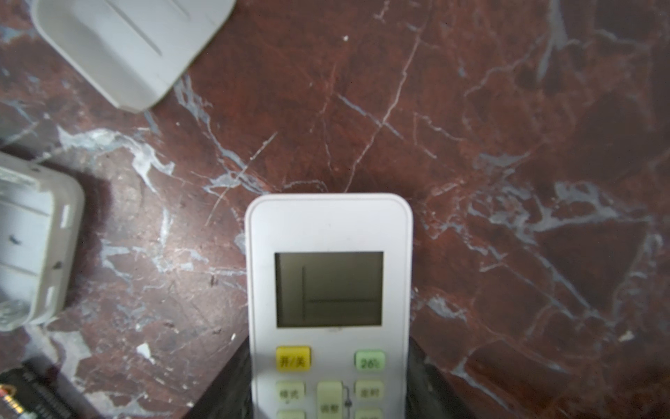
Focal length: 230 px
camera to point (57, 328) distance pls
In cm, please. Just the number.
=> 9.5
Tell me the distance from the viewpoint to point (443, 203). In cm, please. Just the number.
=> 9.4
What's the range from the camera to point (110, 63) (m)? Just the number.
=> 0.079
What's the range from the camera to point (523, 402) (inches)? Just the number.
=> 4.1
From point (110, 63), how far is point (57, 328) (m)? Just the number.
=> 0.098
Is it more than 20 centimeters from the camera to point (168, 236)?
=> No.
